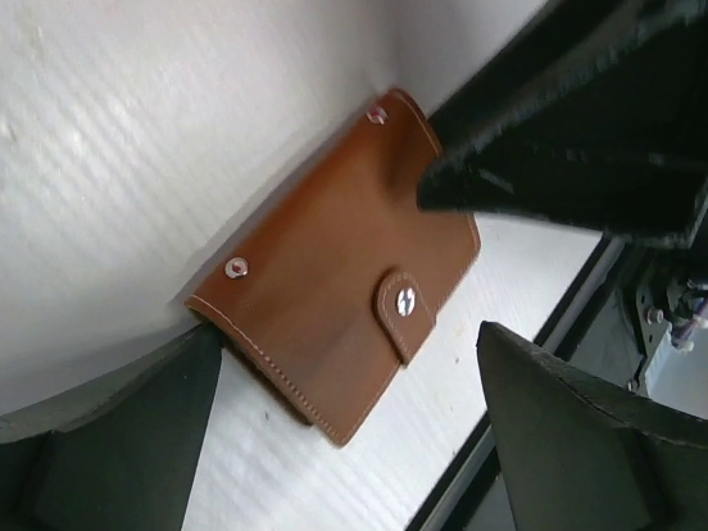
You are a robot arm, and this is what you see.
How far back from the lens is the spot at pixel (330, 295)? 16.5 centimeters
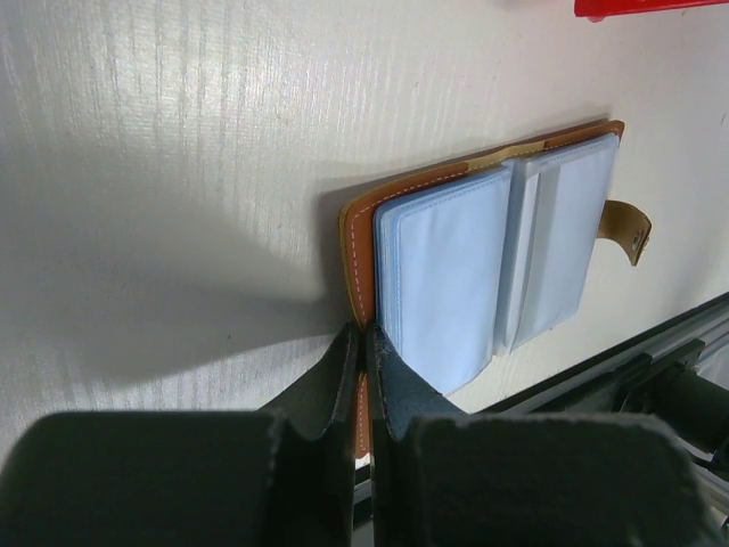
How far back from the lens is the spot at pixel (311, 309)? 13.7 centimeters
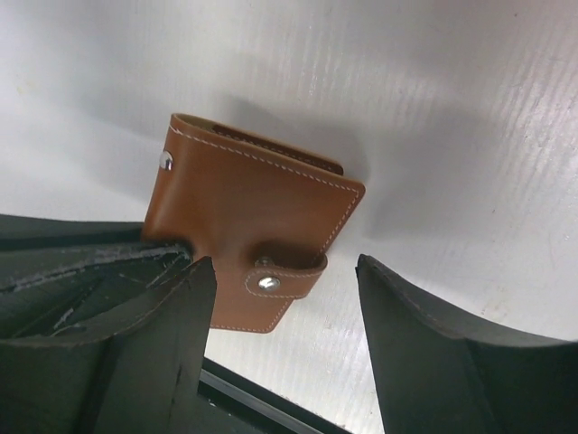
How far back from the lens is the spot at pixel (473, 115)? 13.3 centimeters
